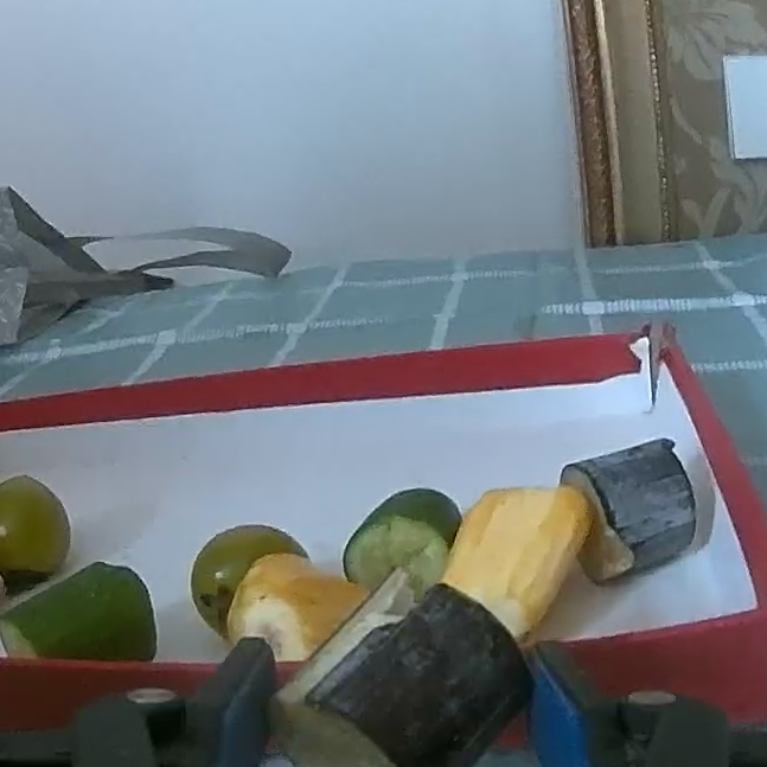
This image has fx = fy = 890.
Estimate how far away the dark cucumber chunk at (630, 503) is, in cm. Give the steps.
Actual size ≈ 3.5 cm
Opposite edges: (615, 451), (649, 568)
Size in pixels = √((649 − 615)² + (568 − 451)²) = 122 px
Distance = focal length × actual size / size in pixels = 890 × 3.5 / 122 = 25.5 cm
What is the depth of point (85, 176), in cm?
84.8
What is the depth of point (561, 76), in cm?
75.6
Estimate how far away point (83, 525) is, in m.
0.324
